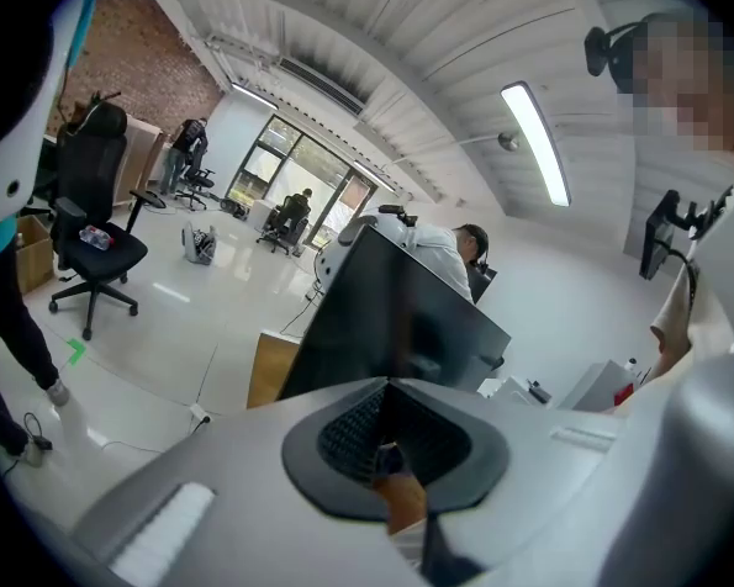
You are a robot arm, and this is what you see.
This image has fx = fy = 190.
dist pixel 533,248 to pixel 227,233? Report lengths in meters. Return JSON. Answer: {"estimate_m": 4.67}
What's farther from the viewpoint: pixel 241,192 or pixel 523,233? Return JSON. Answer: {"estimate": "pixel 241,192"}
From the camera's point of view, is pixel 533,248 or pixel 313,131 farther away? Return JSON. Answer: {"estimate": "pixel 313,131"}
Give the depth of pixel 374,374 relative to the camera. Report lengths in meters. Return JSON. Answer: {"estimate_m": 0.24}
At what distance from the camera does pixel 227,233 appear? Report lengths in meters. Return JSON. Answer: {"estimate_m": 2.73}
Work out how far pixel 516,197 is from the camera's viewpoint. Report lengths in meters. Return JSON. Answer: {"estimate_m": 2.01}
